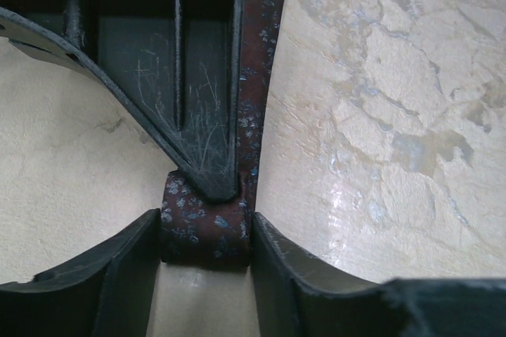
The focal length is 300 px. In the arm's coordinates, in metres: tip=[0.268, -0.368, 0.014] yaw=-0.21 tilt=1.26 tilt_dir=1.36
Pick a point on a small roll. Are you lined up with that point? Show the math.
Small roll: pixel (206, 235)
Where the gripper would land if lowered vertically: (204, 219)
Error right in the image ≈ 0.003 m
Error up in the image ≈ -0.012 m
Image right, in the arm's axes = (cos(yaw), sin(yaw)) = (cos(-0.21), sin(-0.21)) = (0.978, -0.208)
Image up, in the arm's axes = (-sin(yaw), cos(yaw)) = (0.208, 0.978)
Move = error right * image right + error up * image up = 0.003 * (0.978, -0.208) + (-0.012) * (0.208, 0.978) = (0.000, -0.012) m
Goal = tip + move = (0.268, -0.368) + (0.000, -0.012) = (0.268, -0.380) m
Distance to move = sqrt(0.000^2 + (-0.012)^2) = 0.012 m
Lined up (within 0.02 m)? 0.012 < 0.02, so yes
